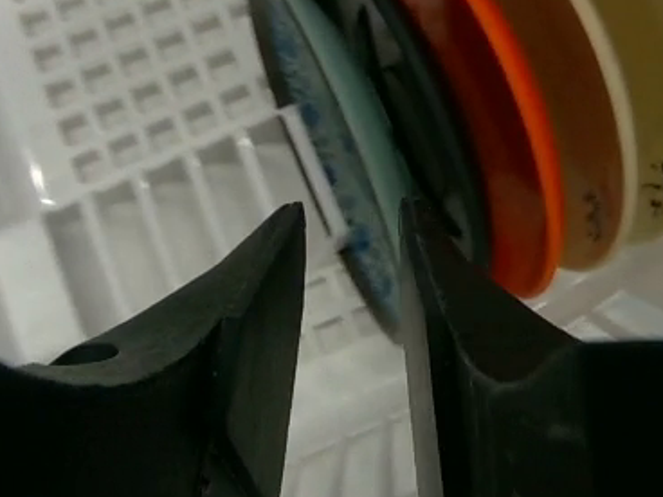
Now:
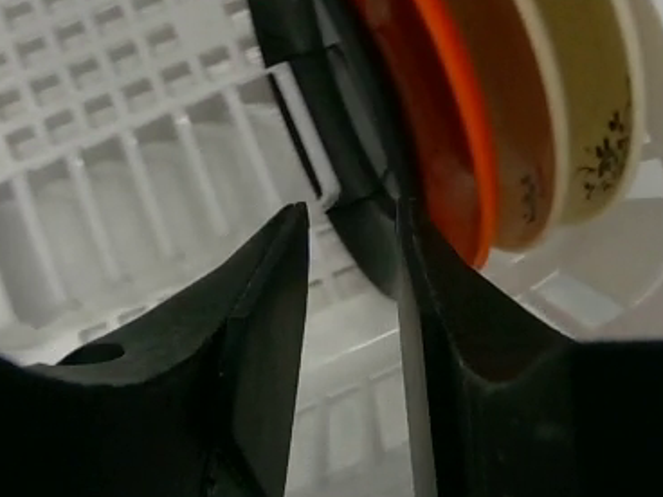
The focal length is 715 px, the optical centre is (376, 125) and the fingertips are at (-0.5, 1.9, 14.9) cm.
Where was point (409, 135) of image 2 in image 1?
[472, 152]
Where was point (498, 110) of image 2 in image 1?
[562, 126]
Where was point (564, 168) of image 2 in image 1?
[632, 183]
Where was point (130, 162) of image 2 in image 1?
[193, 184]
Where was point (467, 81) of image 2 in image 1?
[532, 97]
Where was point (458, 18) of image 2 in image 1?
[518, 38]
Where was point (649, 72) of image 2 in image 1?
out of view
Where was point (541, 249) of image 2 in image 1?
[608, 268]
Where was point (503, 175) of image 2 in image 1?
[567, 193]
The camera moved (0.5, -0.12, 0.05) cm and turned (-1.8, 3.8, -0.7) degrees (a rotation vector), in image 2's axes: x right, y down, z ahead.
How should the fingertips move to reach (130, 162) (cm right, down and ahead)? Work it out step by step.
In image 1: (193, 184)
Lens distortion: small
With the camera's turn undone = (193, 184) rotated by (1.8, -3.8, 0.7) degrees = (141, 160)
Disparity in x = 141 − 130 = 11 px
Pixels from centre = 141 − 376 = -235 px
Depth = (focal length × move right − pixels from centre × move ahead) ÷ disparity = (715 × 0.5 − (-235) × 0.05) ÷ 11 = (357.5 − (-11.75)) ÷ 11 = 369.25 ÷ 11 = 33.6 cm
Right of the camera = (x − centre x) × depth ÷ focal length = (130 − 376) × 33.6 ÷ 715 = -11.6 cm
Down from the camera = (y − centre y) × depth ÷ focal length = (162 − 125) × 33.6 ÷ 715 = 1.7 cm
Offset = (right, down, depth) − fingertips = (-11.6, 1.7, 33.6) − (-0.5, 1.9, 14.9) = (-11.1, -0.2, 18.7) cm
Between the fingers? no
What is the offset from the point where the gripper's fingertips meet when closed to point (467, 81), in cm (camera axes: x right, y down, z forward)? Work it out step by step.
In image 1: (532, 97)
Lens distortion: small
With the camera's turn undone = (532, 97) rotated by (1.8, -3.8, 0.7) degrees = (484, 77)
Disparity in x = 484 − 467 = 17 px
Pixels from centre = 484 − 376 = 108 px
Depth = (focal length × move right − pixels from centre × move ahead) ÷ disparity = (715 × 0.5 − 108 × 0.05) ÷ 17 = (357.5 − 5.4) ÷ 17 = 352.1 ÷ 17 = 20.7 cm
Right of the camera = (x − centre x) × depth ÷ focal length = (467 − 376) × 20.7 ÷ 715 = 2.6 cm
Down from the camera = (y − centre y) × depth ÷ focal length = (81 − 125) × 20.7 ÷ 715 = -1.3 cm
Offset = (right, down, depth) − fingertips = (2.6, -1.3, 20.7) − (-0.5, 1.9, 14.9) = (3.1, -3.2, 5.8) cm
Between the fingers? no
